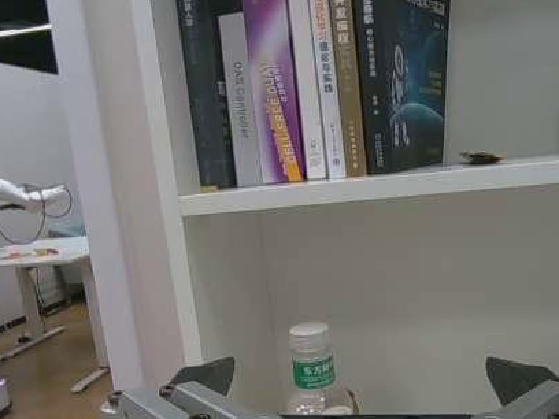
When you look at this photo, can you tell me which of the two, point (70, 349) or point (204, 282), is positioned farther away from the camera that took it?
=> point (70, 349)
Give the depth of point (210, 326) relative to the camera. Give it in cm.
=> 51.9
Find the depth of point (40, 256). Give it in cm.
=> 319.3
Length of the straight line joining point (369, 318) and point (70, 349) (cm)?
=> 335.2
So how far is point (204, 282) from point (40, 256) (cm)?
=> 297.3
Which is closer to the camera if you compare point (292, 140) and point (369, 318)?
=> point (292, 140)
